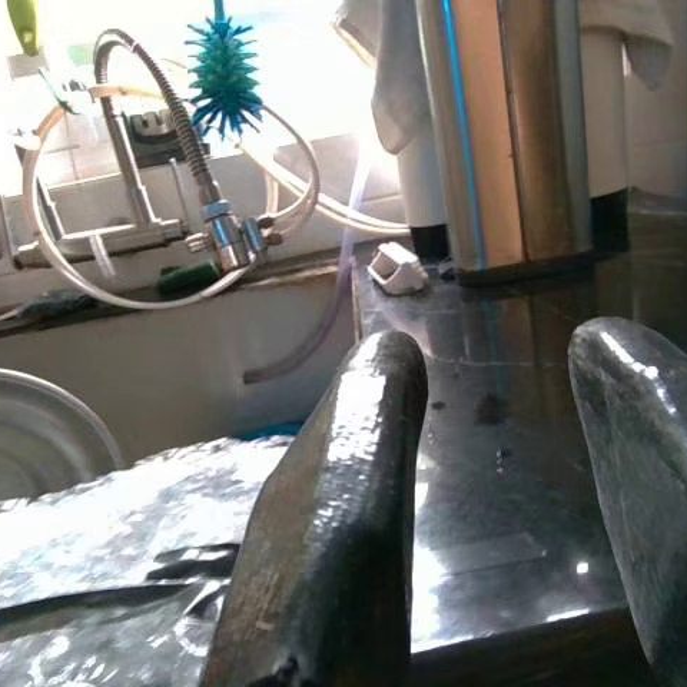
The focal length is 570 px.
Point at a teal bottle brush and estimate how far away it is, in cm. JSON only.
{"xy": [228, 103], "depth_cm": 42.7}
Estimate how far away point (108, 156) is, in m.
0.611
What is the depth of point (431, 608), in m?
0.157
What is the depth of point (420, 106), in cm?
45.4
